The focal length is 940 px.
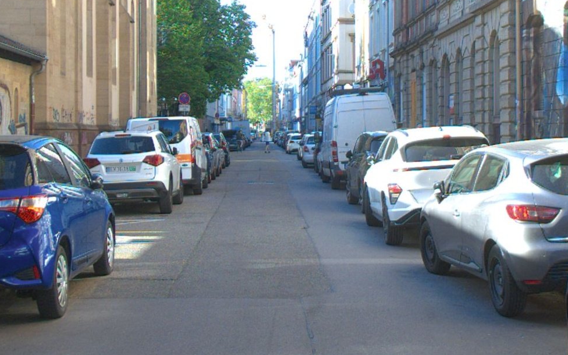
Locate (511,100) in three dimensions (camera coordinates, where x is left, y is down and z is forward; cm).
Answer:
(-524, -169, 2160)

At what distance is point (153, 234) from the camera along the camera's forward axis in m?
14.4

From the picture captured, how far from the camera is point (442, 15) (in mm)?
30921

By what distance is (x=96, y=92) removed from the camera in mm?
36886

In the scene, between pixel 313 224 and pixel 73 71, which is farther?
pixel 73 71

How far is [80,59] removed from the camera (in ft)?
101

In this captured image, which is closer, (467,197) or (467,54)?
(467,197)

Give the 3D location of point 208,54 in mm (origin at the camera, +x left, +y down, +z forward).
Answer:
(5401, -8325, 66663)

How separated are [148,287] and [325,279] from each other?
6.26 feet

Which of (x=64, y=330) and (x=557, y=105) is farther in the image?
(x=557, y=105)

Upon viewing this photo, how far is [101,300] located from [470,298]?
3.48m

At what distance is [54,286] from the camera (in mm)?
7718

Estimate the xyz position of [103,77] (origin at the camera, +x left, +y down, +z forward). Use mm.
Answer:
(7145, -3764, 37021)

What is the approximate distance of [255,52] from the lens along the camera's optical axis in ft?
223

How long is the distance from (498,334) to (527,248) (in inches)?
31.4

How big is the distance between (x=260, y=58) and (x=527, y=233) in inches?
2426

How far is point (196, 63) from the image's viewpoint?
56.8 metres

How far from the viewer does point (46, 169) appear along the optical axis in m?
8.03

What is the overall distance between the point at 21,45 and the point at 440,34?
525 inches

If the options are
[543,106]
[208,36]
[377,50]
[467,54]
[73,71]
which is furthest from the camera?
[208,36]

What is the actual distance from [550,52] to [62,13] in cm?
1598

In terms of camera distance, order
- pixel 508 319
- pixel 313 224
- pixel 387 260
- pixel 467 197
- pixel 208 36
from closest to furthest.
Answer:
1. pixel 508 319
2. pixel 467 197
3. pixel 387 260
4. pixel 313 224
5. pixel 208 36

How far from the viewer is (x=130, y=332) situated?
23.8 feet
